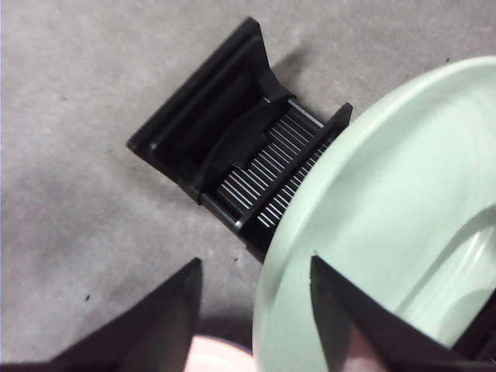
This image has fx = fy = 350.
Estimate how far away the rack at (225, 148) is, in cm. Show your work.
True size ≈ 11.5 cm
Opposite edges: (195, 201), (290, 91)
Apparent size = √((290 − 195)² + (201 − 91)²) = 145 px
Distance = focal length × true size / apparent size = 350 × 11.5 / 145 = 27.8 cm
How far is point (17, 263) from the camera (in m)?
0.292
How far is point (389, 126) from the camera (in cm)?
14.9
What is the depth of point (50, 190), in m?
0.302
